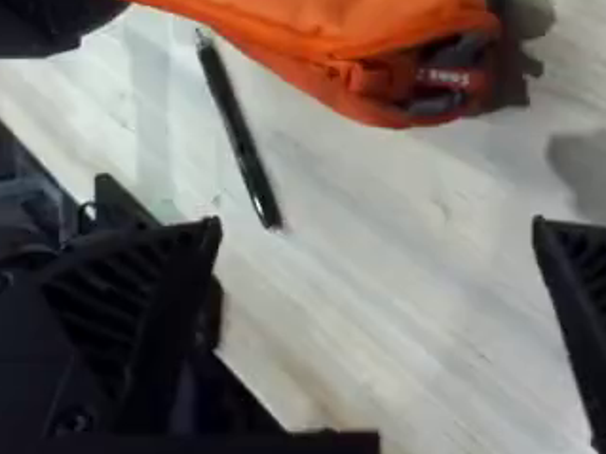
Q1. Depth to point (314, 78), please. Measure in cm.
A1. ~26.4 centimeters

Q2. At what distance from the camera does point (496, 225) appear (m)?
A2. ~0.317 meters

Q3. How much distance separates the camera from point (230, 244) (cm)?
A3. ~51.5 centimeters

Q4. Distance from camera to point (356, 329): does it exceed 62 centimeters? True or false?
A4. false

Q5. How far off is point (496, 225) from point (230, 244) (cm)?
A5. ~24.4 centimeters

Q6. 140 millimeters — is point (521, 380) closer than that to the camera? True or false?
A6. false

